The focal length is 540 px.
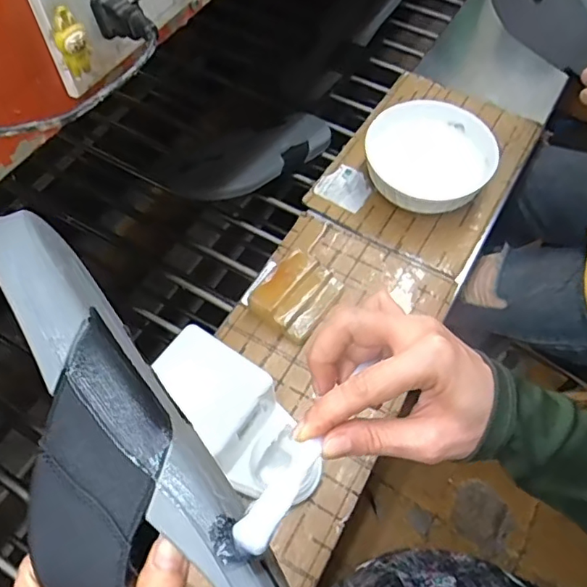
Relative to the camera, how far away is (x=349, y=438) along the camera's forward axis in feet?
0.871

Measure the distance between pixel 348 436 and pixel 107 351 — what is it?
0.122 metres

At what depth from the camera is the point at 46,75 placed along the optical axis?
30.5 cm

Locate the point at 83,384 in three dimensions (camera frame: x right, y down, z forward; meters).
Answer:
(-0.092, 0.040, 0.235)

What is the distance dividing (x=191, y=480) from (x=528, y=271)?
0.724m

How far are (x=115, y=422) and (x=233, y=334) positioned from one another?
432mm

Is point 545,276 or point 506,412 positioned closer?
point 506,412

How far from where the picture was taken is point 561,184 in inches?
37.50

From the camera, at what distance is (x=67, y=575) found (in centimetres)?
21.9

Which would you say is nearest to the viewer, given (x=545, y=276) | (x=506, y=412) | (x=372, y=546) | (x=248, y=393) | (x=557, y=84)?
(x=506, y=412)

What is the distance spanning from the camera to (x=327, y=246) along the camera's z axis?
2.403 feet

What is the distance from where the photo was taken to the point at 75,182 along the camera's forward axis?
45.03 inches

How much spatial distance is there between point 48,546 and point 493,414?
0.692ft

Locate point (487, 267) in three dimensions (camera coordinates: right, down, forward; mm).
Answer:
(313, -42, 867)

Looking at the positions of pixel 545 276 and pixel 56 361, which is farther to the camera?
pixel 545 276

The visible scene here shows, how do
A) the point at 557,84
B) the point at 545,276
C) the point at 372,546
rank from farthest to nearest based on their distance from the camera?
the point at 372,546 → the point at 557,84 → the point at 545,276

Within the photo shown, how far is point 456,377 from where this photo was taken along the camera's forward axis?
0.850 feet

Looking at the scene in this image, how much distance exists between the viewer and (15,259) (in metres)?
0.240

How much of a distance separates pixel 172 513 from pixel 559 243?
92.6 cm

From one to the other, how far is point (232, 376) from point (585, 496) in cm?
32.4

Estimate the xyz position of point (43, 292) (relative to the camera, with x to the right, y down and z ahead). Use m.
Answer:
(-0.111, 0.000, 0.237)

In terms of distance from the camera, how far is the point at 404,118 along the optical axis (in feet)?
2.491

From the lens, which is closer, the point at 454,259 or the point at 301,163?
the point at 454,259
